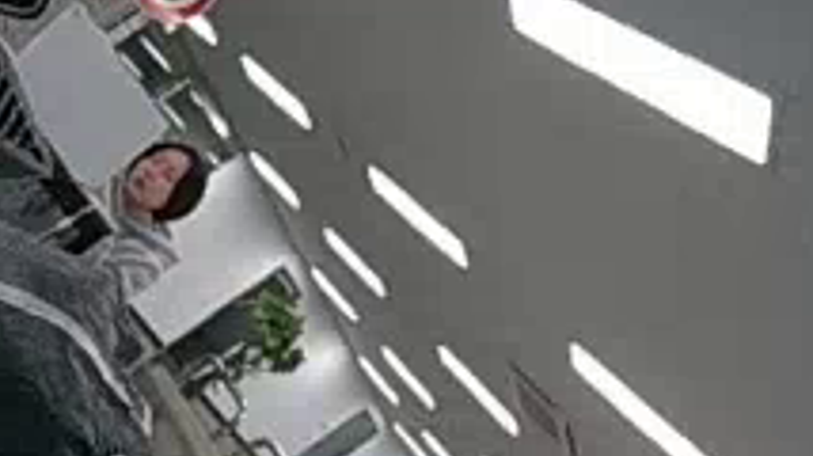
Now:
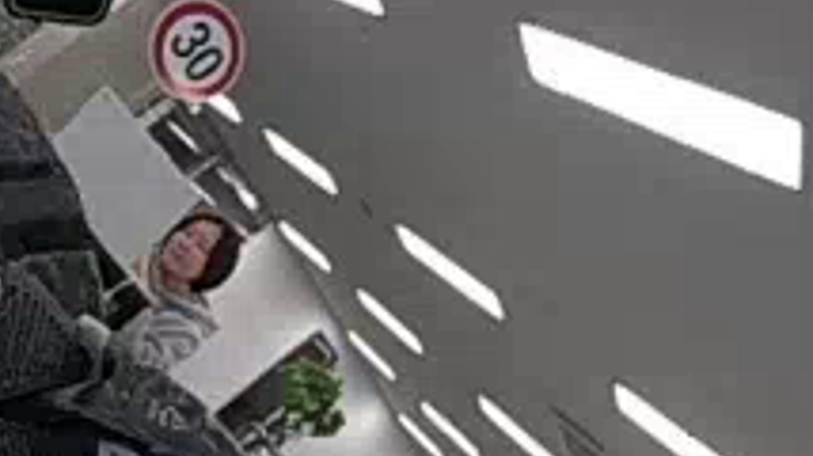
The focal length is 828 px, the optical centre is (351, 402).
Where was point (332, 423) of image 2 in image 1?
[291, 361]
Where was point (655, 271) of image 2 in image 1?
[619, 234]
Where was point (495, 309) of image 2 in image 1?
[460, 258]
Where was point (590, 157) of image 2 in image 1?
[566, 114]
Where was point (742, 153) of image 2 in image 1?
[714, 126]
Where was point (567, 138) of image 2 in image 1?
[545, 93]
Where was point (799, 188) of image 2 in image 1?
[767, 165]
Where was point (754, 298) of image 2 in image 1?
[711, 269]
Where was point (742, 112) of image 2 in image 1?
[717, 83]
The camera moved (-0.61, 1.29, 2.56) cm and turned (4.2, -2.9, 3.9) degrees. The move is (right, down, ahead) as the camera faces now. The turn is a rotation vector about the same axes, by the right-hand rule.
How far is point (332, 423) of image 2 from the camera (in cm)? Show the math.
Match in image 1: (291, 361)
Lens distortion: small
Corrected for the turn = (291, 361) rotated by (-4.2, 2.9, -3.9) degrees = (332, 424)
Shift in y = 424 - 423 = 1 px, too small to triangulate
Depth ≈ 862.9 cm
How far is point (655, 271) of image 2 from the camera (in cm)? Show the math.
Match in image 1: (619, 234)
Lens distortion: small
Corrected for the turn = (619, 234) rotated by (-4.2, 2.9, -3.9) degrees = (652, 275)
Shift in y = 275 - 271 = 4 px, too small to triangulate
Depth ≈ 372.9 cm
